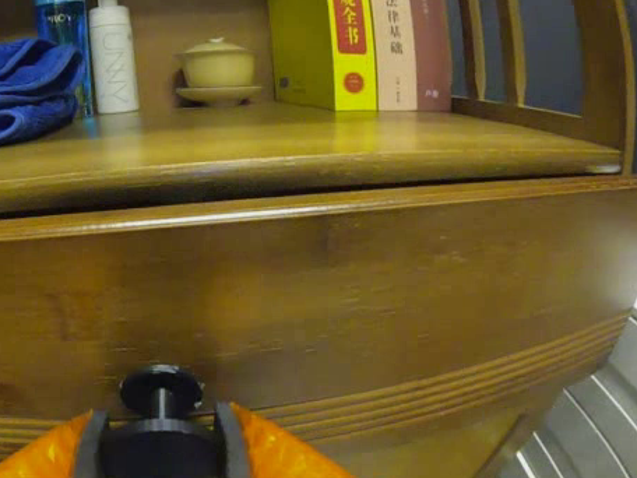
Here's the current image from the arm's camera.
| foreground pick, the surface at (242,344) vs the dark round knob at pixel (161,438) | dark round knob at pixel (161,438) |
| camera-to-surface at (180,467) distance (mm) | 118 |
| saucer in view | YES. |
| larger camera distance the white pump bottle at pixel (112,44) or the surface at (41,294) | white pump bottle at pixel (112,44) |
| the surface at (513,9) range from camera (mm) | 283 |
